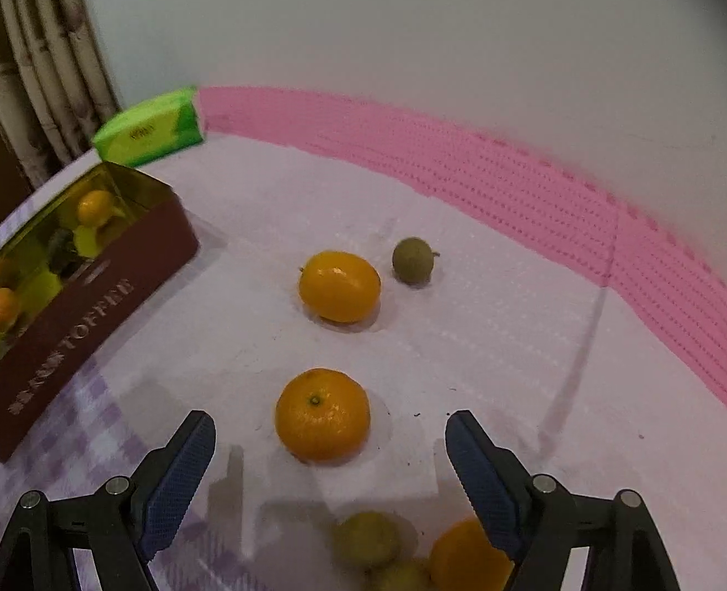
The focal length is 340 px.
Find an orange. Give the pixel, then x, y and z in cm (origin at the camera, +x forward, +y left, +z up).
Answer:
(323, 415), at (11.8, 1.4, -4.3)

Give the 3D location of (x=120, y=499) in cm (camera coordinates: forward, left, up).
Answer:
(5.4, 5.6, -4.7)

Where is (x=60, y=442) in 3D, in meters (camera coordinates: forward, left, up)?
(0.123, 0.172, -0.081)

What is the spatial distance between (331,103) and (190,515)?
44.0 cm

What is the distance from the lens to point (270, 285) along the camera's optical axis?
19.4 centimetres

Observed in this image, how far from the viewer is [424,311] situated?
181 mm

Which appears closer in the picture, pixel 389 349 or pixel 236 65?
pixel 389 349

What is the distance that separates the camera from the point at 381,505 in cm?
12.0

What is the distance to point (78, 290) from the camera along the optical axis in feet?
0.464

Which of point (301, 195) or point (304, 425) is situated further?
point (301, 195)

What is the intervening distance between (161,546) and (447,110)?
1.350 ft

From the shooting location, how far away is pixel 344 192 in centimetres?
25.1

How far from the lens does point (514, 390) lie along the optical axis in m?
0.150

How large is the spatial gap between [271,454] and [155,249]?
0.467 ft

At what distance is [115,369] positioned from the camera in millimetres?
156

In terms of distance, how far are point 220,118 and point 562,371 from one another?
46.8 centimetres

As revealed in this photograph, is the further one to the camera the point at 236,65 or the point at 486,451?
the point at 236,65

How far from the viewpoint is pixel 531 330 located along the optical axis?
172mm
